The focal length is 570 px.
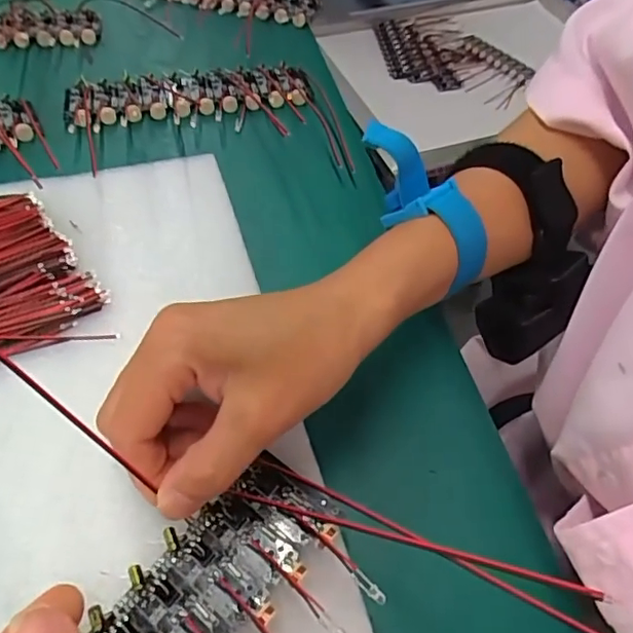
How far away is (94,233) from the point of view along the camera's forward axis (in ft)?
0.970

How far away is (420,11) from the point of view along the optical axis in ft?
3.247

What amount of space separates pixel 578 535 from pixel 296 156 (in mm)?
257

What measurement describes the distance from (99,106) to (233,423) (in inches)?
11.18

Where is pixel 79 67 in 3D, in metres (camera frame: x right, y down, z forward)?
(-0.174, -0.183, 0.413)

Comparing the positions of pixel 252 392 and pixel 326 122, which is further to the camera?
pixel 326 122

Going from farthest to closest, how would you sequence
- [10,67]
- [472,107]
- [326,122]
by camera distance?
1. [472,107]
2. [10,67]
3. [326,122]

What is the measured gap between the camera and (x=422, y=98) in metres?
0.880

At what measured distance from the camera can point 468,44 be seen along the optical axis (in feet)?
3.131

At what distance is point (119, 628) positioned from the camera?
18.7 centimetres

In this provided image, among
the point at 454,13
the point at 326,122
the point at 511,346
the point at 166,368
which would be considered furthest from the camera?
the point at 454,13

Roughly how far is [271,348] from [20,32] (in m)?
0.391

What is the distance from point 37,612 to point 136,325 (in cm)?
13.2

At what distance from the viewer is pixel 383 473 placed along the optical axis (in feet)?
0.767

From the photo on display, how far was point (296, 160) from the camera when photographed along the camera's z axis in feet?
1.150

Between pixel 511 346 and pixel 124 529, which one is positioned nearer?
pixel 124 529

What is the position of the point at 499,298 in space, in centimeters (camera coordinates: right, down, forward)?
(9.0, -0.9, 28.3)

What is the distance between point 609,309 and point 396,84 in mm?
758

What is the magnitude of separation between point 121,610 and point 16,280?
0.501 feet

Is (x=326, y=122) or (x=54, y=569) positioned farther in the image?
(x=326, y=122)

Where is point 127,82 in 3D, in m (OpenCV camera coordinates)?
(-0.131, -0.162, 0.392)

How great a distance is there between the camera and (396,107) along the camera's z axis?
839 mm

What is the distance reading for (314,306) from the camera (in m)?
0.201
